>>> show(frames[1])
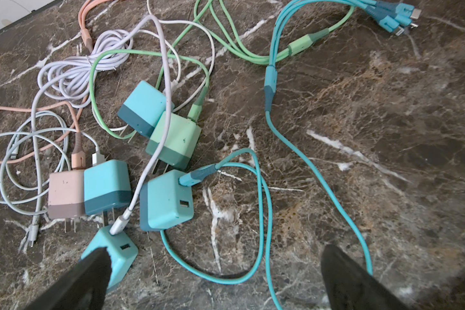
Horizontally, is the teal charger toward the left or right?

Left

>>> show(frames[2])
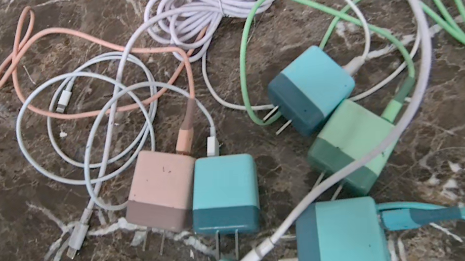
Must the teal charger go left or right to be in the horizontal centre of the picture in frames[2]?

Left

